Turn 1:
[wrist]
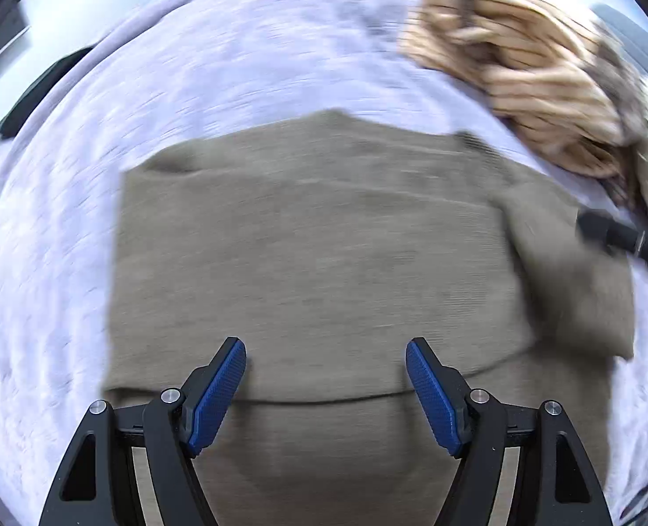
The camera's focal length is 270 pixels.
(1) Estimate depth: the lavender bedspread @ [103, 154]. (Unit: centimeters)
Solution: About 19.6 cm
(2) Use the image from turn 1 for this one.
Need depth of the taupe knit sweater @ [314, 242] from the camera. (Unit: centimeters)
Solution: About 15.5 cm
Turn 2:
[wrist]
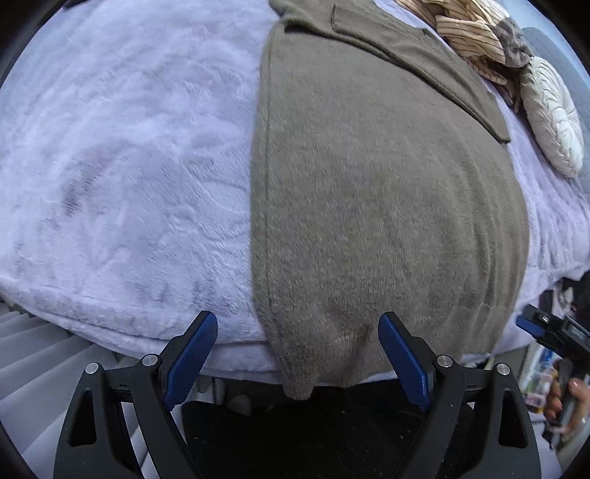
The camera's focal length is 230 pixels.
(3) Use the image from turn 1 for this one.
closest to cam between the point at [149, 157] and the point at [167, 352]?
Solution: The point at [167, 352]
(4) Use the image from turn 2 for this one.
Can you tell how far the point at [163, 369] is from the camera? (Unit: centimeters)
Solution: About 6.6 cm
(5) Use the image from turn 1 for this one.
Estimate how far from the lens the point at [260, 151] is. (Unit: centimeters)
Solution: About 18.4 cm
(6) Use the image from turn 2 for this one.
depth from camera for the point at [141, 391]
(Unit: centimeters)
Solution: About 5.3 cm
